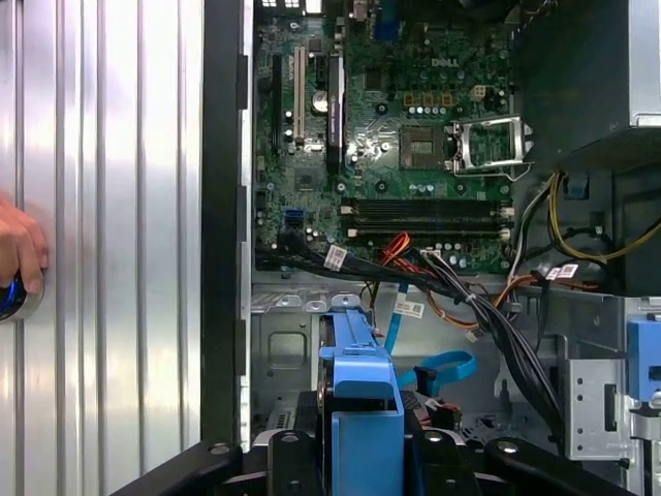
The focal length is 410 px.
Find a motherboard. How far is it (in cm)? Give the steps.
Pixel: (364, 93)
Edge pixels: (383, 246), (385, 20)
Size in pixels = sqrt((385 - 383)^2 + (246 - 20)^2) = 226 px
Physical size: about 21.0 cm
Distance = focal length * physical size / size in pixels = 410 * 21.0 / 226 = 38.1 cm
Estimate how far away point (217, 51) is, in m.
0.229
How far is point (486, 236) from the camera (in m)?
0.384
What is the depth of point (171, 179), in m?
0.403
